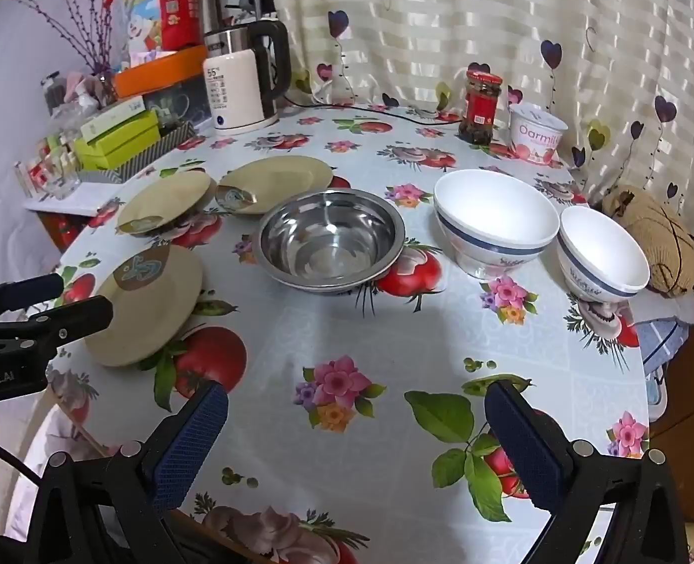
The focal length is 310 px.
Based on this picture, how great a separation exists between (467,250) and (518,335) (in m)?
0.083

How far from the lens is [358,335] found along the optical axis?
0.231m

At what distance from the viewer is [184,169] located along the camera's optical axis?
18.04 inches

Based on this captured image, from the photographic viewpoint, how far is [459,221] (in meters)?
0.209

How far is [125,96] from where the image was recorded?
1.835 ft

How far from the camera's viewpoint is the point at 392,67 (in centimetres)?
53.0

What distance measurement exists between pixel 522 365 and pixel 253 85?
0.626 m

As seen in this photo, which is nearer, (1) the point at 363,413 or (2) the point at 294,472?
(2) the point at 294,472

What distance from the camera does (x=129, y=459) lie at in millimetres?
56

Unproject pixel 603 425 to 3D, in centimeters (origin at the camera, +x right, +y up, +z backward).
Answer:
(20.0, -11.0, -15.7)

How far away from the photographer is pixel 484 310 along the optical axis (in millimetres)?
241

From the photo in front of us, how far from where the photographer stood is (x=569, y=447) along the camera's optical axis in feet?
0.188

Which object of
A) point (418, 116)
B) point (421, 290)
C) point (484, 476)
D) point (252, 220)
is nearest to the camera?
point (484, 476)

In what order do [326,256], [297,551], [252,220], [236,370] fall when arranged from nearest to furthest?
[297,551] < [236,370] < [326,256] < [252,220]

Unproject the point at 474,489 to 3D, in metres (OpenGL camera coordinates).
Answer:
(0.079, -0.128, -0.147)

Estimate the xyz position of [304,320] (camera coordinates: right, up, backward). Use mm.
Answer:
(-34, -30, -243)

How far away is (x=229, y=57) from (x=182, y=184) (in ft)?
0.946

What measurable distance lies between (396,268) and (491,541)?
234mm

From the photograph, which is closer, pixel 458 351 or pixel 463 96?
pixel 458 351

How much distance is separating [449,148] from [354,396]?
0.439 m

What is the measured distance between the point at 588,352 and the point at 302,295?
260mm

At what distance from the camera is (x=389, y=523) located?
5.43 inches

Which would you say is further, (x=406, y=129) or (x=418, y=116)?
(x=418, y=116)
